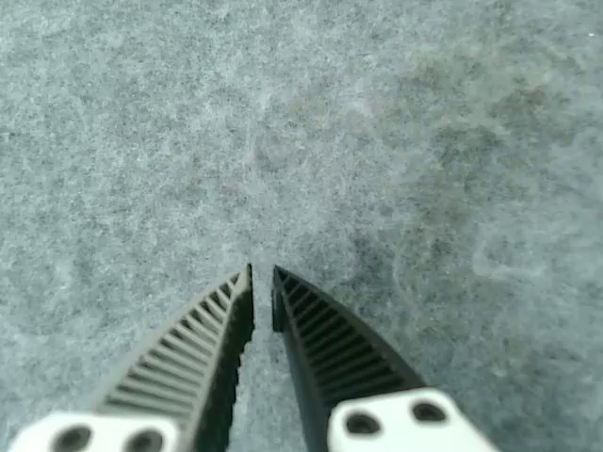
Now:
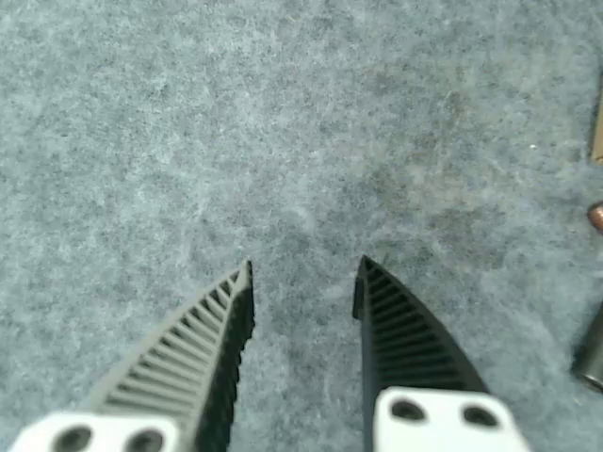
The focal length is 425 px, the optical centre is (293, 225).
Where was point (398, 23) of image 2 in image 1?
out of view
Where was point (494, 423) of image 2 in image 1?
on the gripper
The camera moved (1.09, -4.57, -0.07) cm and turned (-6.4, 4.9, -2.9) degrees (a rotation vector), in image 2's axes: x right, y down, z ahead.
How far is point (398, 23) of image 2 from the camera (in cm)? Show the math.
Same point in image 1: out of view, so can't triangulate
Depth by eye ≈ 17.2 cm
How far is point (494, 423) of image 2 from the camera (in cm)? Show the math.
Same point in image 1: it moves with the camera, so can't triangulate
Depth by eye ≈ 7.3 cm
